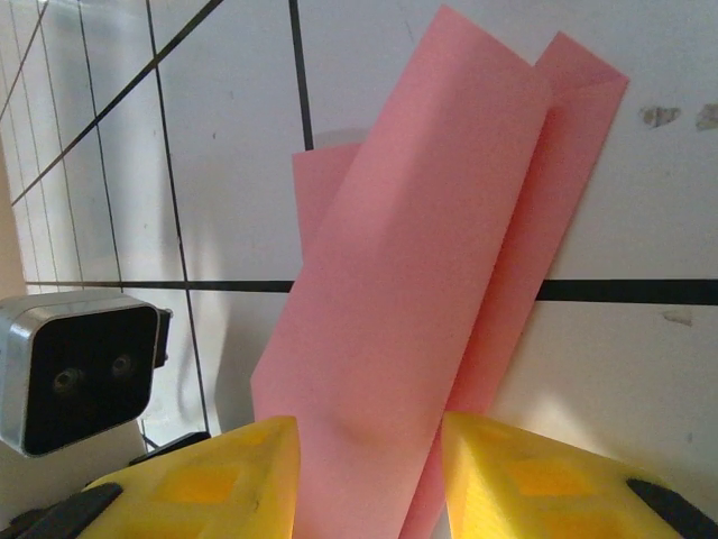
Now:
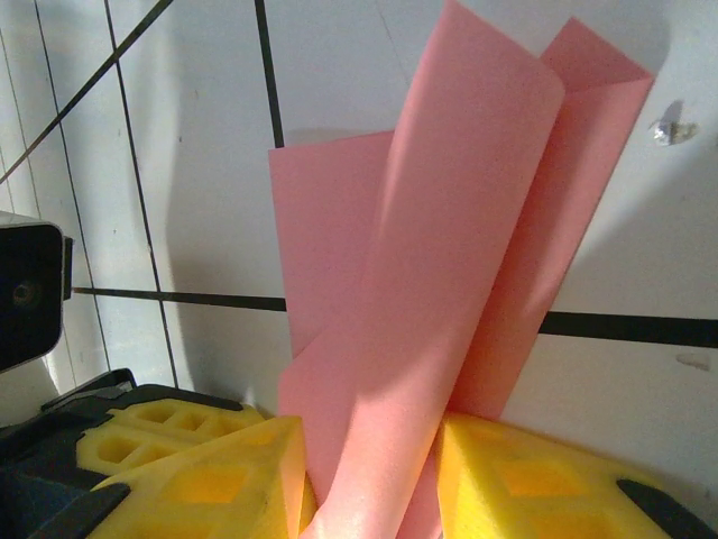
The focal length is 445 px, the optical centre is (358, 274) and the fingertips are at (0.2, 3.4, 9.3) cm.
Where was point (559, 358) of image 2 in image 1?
[555, 323]
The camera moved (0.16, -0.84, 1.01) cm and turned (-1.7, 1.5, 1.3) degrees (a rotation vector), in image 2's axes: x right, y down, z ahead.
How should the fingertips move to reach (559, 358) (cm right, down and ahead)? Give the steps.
In image 1: (555, 323)
Lens distortion: small
With the camera's turn undone = (555, 323) rotated by (1.7, -1.5, -1.3) degrees = (542, 305)
Shift in y = 305 - 358 = -53 px
Pixels from centre = 305 - 274 = 31 px
Depth = (focal length × move down - pixels from centre × move ahead) / shift = (445 × (-0.84) - 31 × 1.01) / (-53) = (-373.8 - 31.31) / (-53) = -405.11 / (-53) = 7.6 cm
Right of the camera = (x - centre x) × depth / focal length = (559 - 358) × 7.6 / 445 = 3.4 cm
Down from the camera = (y - centre y) × depth / focal length = (358 - 274) × 7.6 / 445 = 1.4 cm
Offset = (right, down, depth) - fingertips = (3.4, 1.4, 7.6) - (0.2, 3.4, 9.3) = (3.2, -2.0, -1.7) cm
Is that point where the fingertips would close? no
